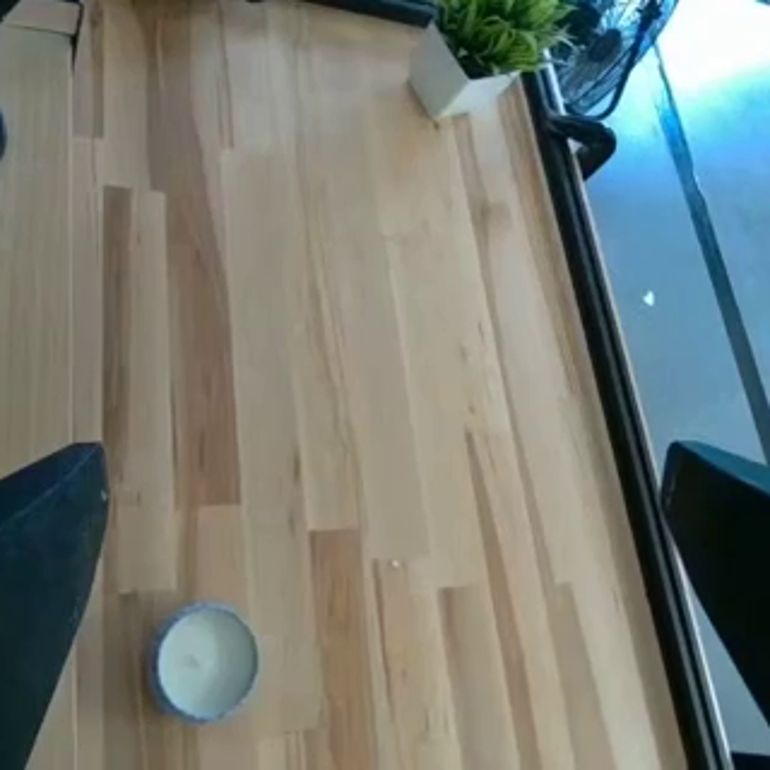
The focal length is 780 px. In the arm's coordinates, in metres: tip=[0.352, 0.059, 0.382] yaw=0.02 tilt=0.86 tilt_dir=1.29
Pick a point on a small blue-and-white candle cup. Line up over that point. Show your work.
Small blue-and-white candle cup: pixel (203, 648)
Going straight down, the gripper lands at: (120, 653)
Error right in the image ≈ 0.043 m
Error up in the image ≈ 0.003 m
Image right, in the arm's axes = (cos(yaw), sin(yaw)) = (cos(0.02), sin(0.02)) = (1.000, 0.020)
Image up, in the arm's axes = (-sin(yaw), cos(yaw)) = (-0.020, 1.000)
Move = error right · image right + error up · image up = 0.043 · (1.000, 0.020) + 0.003 · (-0.020, 1.000) = (0.043, 0.004) m
Goal = tip + move = (0.352, 0.059) + (0.043, 0.004) = (0.395, 0.063) m
Distance to move = √(0.043² + 0.004²) = 0.043 m
Already lined up (within 0.02 m)? 0.043 ≥ 0.02, so no
